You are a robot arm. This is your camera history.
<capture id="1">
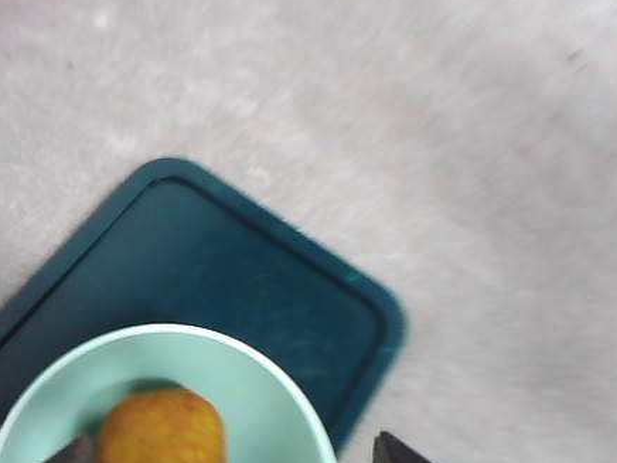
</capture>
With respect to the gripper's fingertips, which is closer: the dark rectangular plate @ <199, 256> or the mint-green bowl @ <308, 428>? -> the mint-green bowl
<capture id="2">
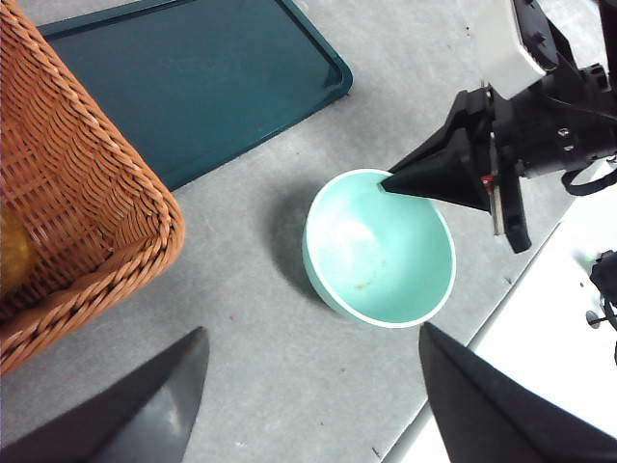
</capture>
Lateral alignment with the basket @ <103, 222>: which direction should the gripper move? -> left
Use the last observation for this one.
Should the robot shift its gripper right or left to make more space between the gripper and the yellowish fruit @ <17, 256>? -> right
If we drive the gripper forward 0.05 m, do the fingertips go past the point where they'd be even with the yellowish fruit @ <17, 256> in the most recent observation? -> no
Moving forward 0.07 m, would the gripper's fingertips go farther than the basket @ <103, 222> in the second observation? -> no
